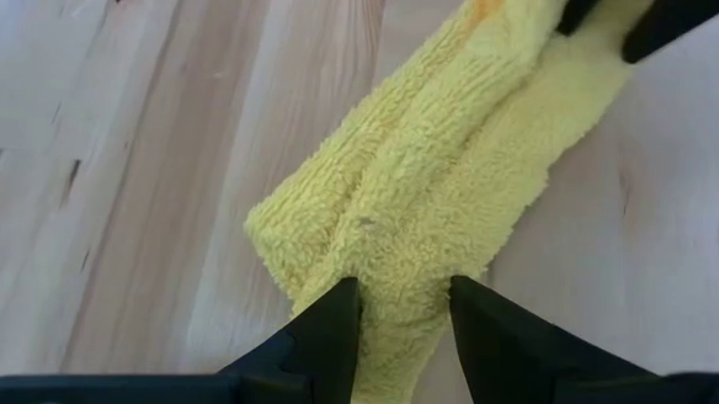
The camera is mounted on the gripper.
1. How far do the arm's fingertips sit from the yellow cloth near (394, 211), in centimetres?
About 2.4 centimetres.
